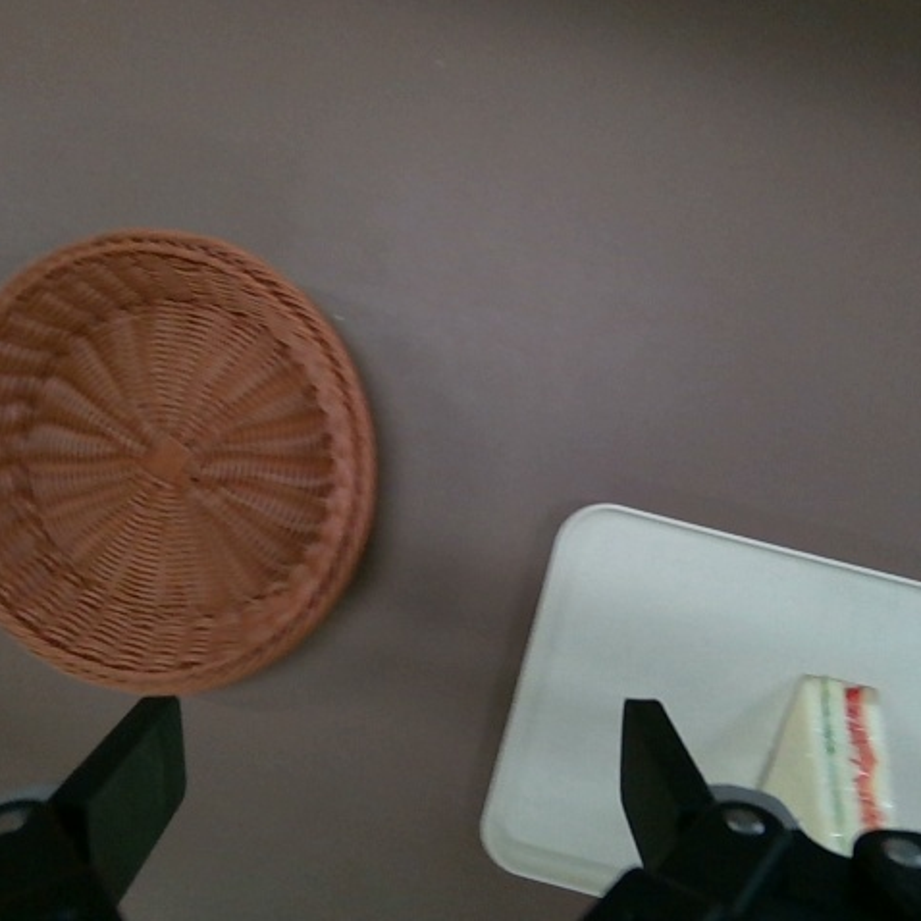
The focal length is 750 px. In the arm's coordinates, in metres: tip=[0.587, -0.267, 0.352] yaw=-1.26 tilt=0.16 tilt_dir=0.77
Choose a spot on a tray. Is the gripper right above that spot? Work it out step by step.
Tray: at (688, 632)
Spot straight below the gripper: (480, 532)
Error right in the image: about 0.140 m
Error up in the image: about -0.068 m
Image right, in the arm's axes = (cos(yaw), sin(yaw)) = (cos(-1.26), sin(-1.26)) = (0.306, -0.952)
Image up, in the arm's axes = (-sin(yaw), cos(yaw)) = (0.952, 0.306)
Move = error right * image right + error up * image up = 0.140 * (0.306, -0.952) + (-0.068) * (0.952, 0.306) = (-0.022, -0.154) m
Target = tip + move = (0.587, -0.267) + (-0.022, -0.154) = (0.565, -0.421) m
Length of the move = sqrt((-0.022)^2 + (-0.154)^2) = 0.156 m
Lined up (within 0.02 m)? 0.156 >= 0.02, so no
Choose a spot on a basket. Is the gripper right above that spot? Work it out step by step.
Basket: at (149, 461)
Spot straight below the gripper: (480, 532)
Error right in the image: about -0.226 m
Error up in the image: about 0.052 m
Image right, in the arm's axes = (cos(yaw), sin(yaw)) = (cos(-1.26), sin(-1.26)) = (0.306, -0.952)
Image up, in the arm's axes = (-sin(yaw), cos(yaw)) = (0.952, 0.306)
Move = error right * image right + error up * image up = -0.226 * (0.306, -0.952) + 0.052 * (0.952, 0.306) = (-0.020, 0.231) m
Target = tip + move = (0.587, -0.267) + (-0.020, 0.231) = (0.567, -0.036) m
Length of the move = sqrt((-0.020)^2 + 0.231^2) = 0.232 m
Lined up (within 0.02 m)? 0.232 >= 0.02, so no
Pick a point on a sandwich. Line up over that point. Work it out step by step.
Sandwich: at (846, 758)
Spot straight below the gripper: (480, 532)
Error right in the image: about 0.228 m
Error up in the image: about -0.138 m
Image right, in the arm's axes = (cos(yaw), sin(yaw)) = (cos(-1.26), sin(-1.26)) = (0.306, -0.952)
Image up, in the arm's axes = (-sin(yaw), cos(yaw)) = (0.952, 0.306)
Move = error right * image right + error up * image up = 0.228 * (0.306, -0.952) + (-0.138) * (0.952, 0.306) = (-0.062, -0.259) m
Target = tip + move = (0.587, -0.267) + (-0.062, -0.259) = (0.525, -0.526) m
Length of the move = sqrt((-0.062)^2 + (-0.259)^2) = 0.266 m
Lined up to begin with (within 0.02 m)? 0.266 >= 0.02, so no
